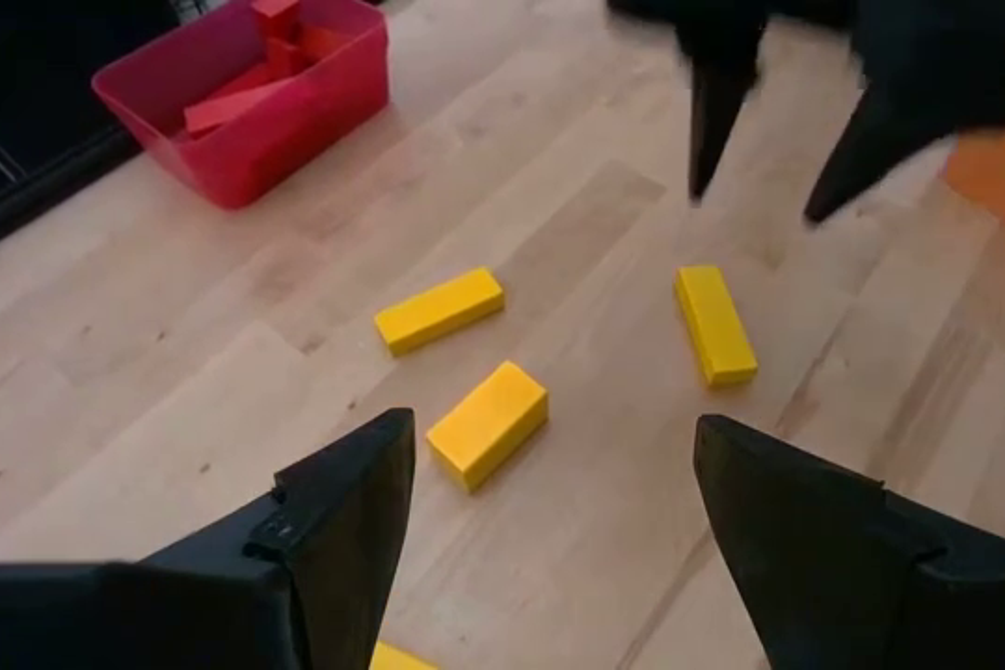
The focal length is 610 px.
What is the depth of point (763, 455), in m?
0.085
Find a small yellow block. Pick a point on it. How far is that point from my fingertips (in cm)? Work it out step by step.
Where the fingertips would meet: pixel (554, 446), depth: about 11.0 cm
Small yellow block: pixel (713, 322), depth: about 34.0 cm
Forward = object depth - fingertip depth = 34.0 - 11.0 = 23.0 cm
Right of the fingertips: about 11.1 cm
Down from the fingertips: about -3.0 cm
Straight-line distance = sqrt(forward^2 + right^2 + down^2) = sqrt(23.0^2 + 11.1^2 + (-3.0)^2) = 25.7 cm
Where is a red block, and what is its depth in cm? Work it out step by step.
Location: (218, 110)
Edge pixels: (186, 123), (274, 91)
Span in pixels = sqrt((274 - 186)^2 + (123 - 91)^2) = 94 px
True span: about 6.5 cm
Depth = focal length * true span / span in pixels = 610 * 6.5 / 94 = 42.2 cm
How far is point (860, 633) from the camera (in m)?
0.064
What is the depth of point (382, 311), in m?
0.358
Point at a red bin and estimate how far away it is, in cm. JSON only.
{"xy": [229, 160], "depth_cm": 40.1}
